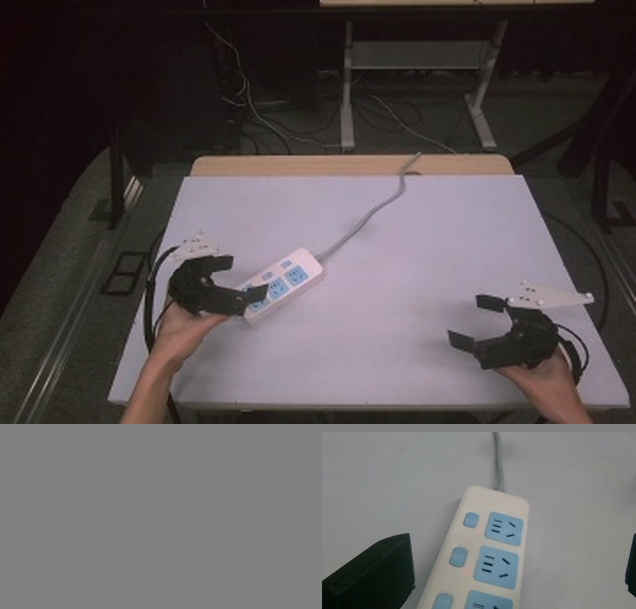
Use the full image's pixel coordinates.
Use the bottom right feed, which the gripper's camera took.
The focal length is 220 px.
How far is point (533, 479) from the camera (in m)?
0.316
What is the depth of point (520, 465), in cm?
32.9
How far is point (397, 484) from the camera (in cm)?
25.3
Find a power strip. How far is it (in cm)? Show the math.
Position in the image: (481, 567)
Opposite edges: (434, 565), (521, 575)
Span in the image = sqrt((521 - 434)^2 + (575 - 565)^2) = 88 px
True span ≈ 7.2 cm
Depth = focal length * true span / span in the image = 220 * 7.2 / 88 = 18.0 cm
